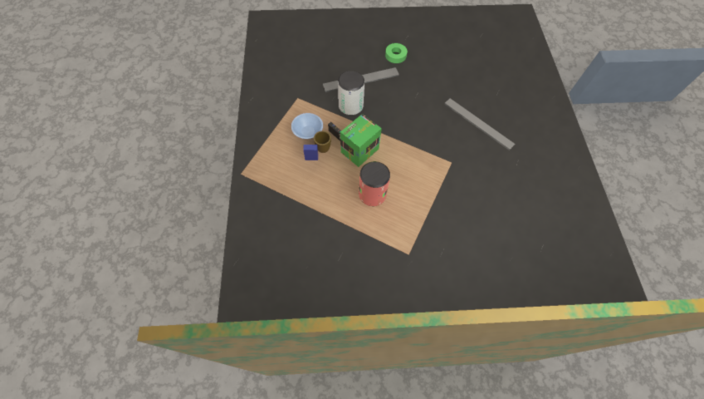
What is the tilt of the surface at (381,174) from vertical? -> Around 90°.
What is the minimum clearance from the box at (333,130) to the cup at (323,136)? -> Around 2.7 cm.
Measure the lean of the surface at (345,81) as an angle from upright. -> Around 89°.
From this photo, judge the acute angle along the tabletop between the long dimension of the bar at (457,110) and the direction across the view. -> Around 45°.
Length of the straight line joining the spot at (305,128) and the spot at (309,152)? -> Around 11.7 cm.
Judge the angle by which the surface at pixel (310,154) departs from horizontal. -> Around 89°.
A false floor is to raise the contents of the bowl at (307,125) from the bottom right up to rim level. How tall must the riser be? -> Around 2.5 cm.
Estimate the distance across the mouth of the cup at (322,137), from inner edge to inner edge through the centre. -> Around 4.1 cm.
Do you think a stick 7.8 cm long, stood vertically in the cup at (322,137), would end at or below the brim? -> No.
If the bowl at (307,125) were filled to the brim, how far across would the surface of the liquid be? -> Around 8.2 cm.
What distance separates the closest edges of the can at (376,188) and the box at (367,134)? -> Around 5.5 cm.
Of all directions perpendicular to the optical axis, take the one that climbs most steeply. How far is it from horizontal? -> Around 27°.
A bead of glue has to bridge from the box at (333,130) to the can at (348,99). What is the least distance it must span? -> Around 6.5 cm.
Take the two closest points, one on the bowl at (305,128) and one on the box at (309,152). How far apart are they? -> Around 3.6 cm.
